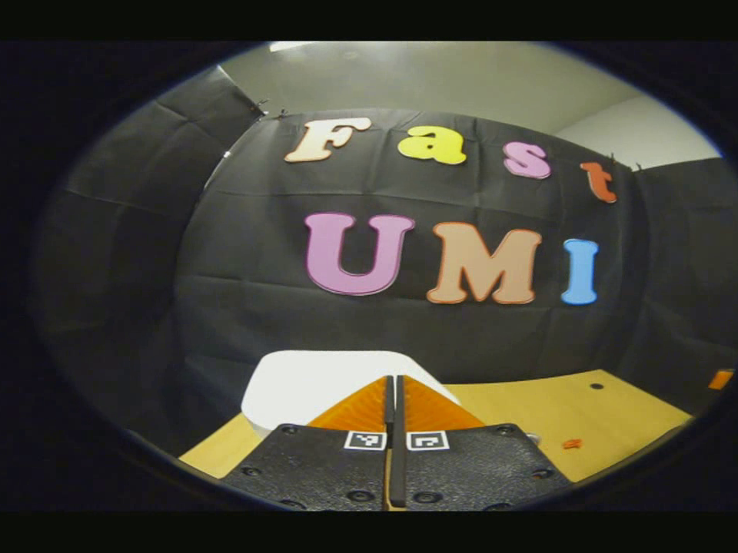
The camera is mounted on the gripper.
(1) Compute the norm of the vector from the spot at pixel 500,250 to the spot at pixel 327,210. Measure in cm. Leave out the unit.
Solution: 55
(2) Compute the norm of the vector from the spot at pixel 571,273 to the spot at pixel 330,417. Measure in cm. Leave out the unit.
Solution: 84
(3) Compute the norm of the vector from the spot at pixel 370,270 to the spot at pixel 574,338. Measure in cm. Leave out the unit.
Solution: 74
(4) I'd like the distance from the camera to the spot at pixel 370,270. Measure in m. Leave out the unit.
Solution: 0.71
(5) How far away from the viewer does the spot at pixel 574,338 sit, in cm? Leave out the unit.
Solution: 57
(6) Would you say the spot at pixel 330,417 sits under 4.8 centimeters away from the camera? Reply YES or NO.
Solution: NO
